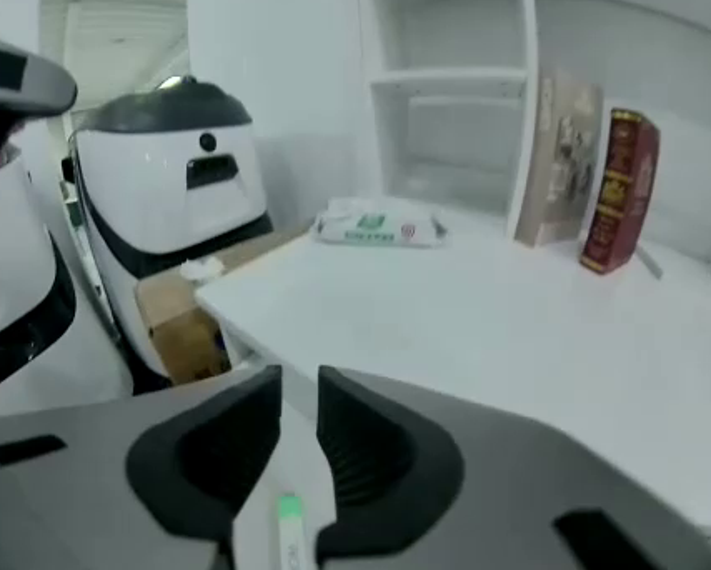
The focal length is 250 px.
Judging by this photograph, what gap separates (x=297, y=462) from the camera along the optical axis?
0.309 metres

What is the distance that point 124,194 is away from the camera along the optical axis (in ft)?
1.319

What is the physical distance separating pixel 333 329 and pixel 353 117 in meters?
0.680

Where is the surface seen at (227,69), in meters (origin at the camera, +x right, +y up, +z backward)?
(-0.527, 0.944, -0.756)

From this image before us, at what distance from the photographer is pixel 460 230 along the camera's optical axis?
427mm

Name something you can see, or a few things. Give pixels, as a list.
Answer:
- green cap (290, 505)

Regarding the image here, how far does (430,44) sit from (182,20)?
3.544 metres

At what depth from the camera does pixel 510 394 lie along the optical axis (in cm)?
18.6

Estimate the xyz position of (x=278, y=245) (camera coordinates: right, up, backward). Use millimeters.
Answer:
(-169, 85, -536)

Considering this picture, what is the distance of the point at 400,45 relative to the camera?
16.84 inches

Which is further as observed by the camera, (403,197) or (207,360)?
(403,197)

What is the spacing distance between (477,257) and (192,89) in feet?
2.378

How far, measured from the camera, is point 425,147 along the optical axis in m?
0.607

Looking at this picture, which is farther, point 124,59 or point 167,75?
point 167,75

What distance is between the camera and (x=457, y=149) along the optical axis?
0.572 meters

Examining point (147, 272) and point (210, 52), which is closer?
point (147, 272)

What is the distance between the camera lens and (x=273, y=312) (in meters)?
0.248

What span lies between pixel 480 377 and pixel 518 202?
1.000 ft
